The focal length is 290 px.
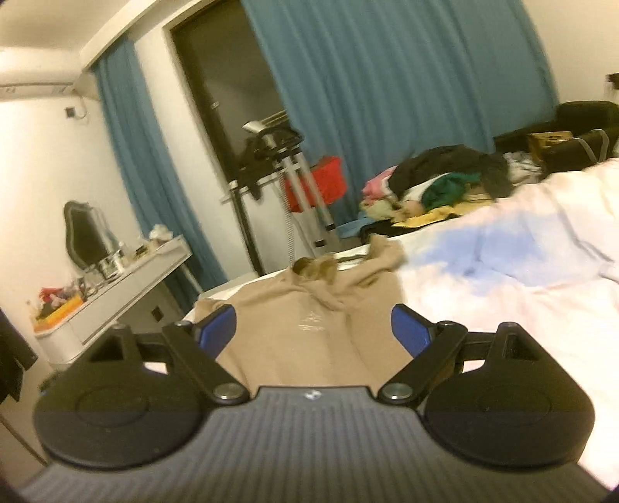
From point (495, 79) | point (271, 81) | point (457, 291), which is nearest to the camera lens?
point (457, 291)

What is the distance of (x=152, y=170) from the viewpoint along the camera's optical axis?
5.731 feet

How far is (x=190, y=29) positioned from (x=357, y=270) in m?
1.993

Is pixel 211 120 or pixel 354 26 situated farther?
pixel 211 120

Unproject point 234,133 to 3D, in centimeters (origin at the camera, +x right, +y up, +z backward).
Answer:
(-52.3, 70.4, -171.7)

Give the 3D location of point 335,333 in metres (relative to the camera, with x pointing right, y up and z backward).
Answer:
(0.031, -0.141, -0.433)

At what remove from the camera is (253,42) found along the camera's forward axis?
1430mm

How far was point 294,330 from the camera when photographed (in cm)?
48.2

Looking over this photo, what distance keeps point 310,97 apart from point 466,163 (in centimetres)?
83.4

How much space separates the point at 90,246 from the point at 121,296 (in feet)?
1.681

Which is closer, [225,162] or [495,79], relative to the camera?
[495,79]

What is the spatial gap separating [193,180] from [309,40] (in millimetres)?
1170

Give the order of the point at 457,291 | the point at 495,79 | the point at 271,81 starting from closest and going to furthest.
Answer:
the point at 457,291, the point at 495,79, the point at 271,81

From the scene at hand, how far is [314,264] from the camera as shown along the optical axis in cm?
57.9

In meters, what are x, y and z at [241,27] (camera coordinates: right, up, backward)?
(-0.459, 1.352, -1.391)

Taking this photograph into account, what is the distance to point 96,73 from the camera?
1.432 meters

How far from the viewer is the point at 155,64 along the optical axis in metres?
1.484

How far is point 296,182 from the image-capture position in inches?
43.66

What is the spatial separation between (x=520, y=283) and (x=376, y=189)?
1000 mm

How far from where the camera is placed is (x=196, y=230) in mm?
1910

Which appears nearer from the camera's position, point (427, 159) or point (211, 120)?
point (427, 159)

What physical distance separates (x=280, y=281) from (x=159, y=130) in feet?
5.524

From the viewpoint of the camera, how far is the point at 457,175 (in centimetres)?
107.4
